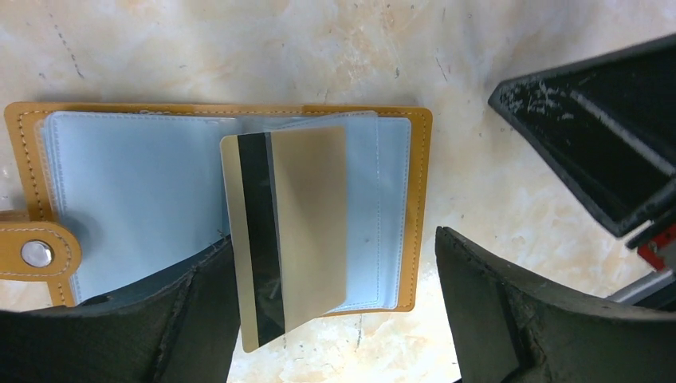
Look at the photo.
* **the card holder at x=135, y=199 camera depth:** 0.132 m
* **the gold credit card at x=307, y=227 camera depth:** 0.141 m
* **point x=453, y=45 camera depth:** 0.155 m
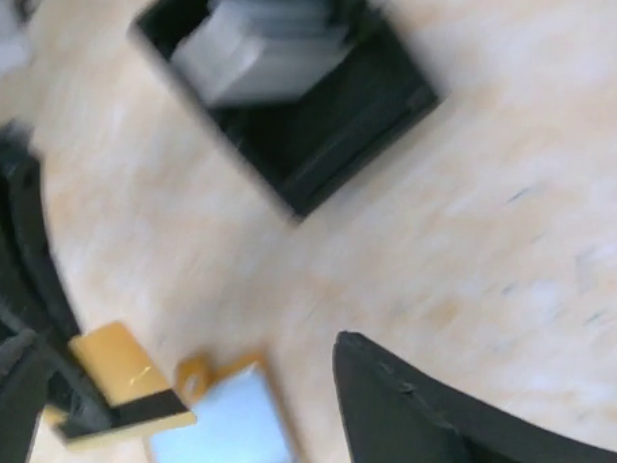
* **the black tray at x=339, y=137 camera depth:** 0.370 m
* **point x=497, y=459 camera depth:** 0.074 m
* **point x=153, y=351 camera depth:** 0.415 m
